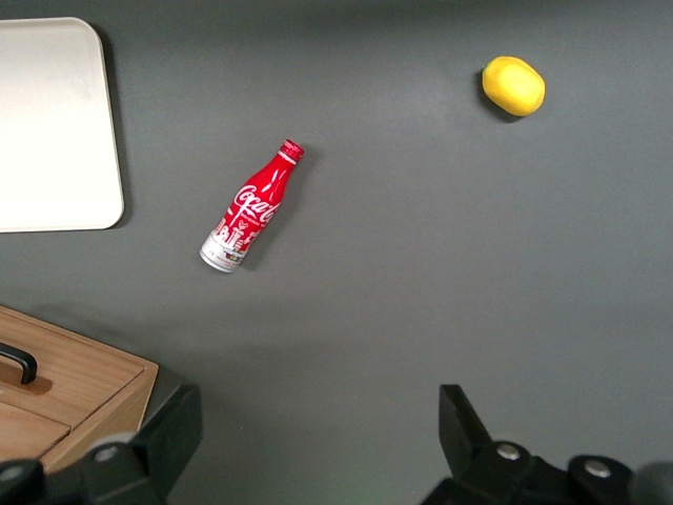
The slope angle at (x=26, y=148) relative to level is 1°.
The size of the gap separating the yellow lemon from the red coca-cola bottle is 0.24m.
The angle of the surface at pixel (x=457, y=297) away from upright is 90°.
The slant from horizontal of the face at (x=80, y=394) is 86°.
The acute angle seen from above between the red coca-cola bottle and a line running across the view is 53°.
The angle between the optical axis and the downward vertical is 11°.
